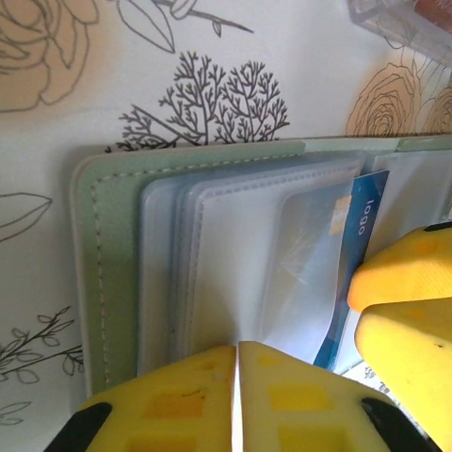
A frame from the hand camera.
Q1. does the blue credit card located at column 360, row 221 fall within 0.03 metres of gripper tips
A1. No

Q2. does the card holder located at column 104, row 273 fall within 0.068 metres of gripper tips
A2. Yes

